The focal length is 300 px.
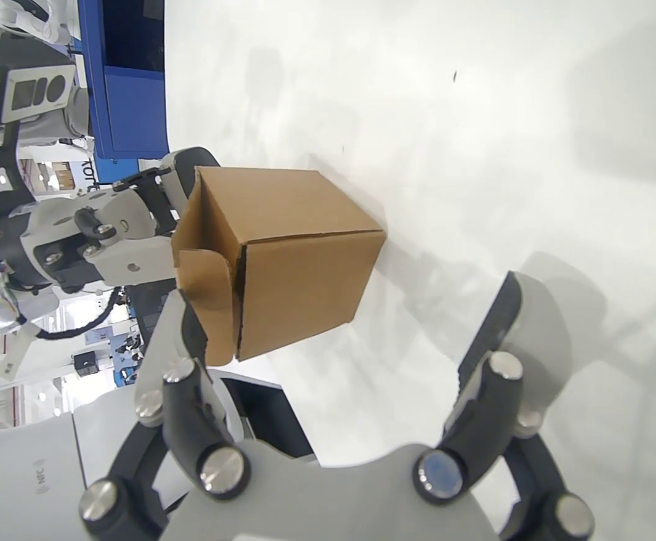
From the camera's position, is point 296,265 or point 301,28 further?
point 301,28

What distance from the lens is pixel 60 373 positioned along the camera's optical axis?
372.7 cm

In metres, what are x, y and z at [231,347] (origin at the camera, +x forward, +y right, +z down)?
(0.142, -0.045, 0.037)

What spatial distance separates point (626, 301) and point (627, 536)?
3.71 inches

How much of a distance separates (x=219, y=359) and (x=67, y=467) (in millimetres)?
344

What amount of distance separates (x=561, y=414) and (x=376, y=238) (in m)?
0.112

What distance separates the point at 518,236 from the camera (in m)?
0.115

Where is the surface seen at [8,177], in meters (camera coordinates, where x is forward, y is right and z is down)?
(0.178, -0.215, -0.063)

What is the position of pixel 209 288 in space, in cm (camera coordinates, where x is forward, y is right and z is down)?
(11.9, -4.7, 0.7)

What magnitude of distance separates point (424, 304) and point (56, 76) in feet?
0.833

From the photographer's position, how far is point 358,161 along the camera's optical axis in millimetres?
176

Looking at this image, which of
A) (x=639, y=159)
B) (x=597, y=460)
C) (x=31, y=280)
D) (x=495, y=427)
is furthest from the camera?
(x=31, y=280)

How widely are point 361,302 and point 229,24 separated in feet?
0.997

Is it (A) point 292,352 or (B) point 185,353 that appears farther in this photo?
(A) point 292,352

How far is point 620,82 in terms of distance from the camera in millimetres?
82

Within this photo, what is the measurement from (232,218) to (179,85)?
44.7 centimetres

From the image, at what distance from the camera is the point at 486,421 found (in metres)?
0.064

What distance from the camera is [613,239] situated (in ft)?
0.302

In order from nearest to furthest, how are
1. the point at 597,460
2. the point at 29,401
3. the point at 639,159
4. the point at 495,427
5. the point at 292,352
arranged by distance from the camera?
the point at 495,427
the point at 639,159
the point at 597,460
the point at 292,352
the point at 29,401

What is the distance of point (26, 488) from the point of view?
0.903 ft

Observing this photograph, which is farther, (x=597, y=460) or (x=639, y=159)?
(x=597, y=460)

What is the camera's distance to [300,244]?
134 mm

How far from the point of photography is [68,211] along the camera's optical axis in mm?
175
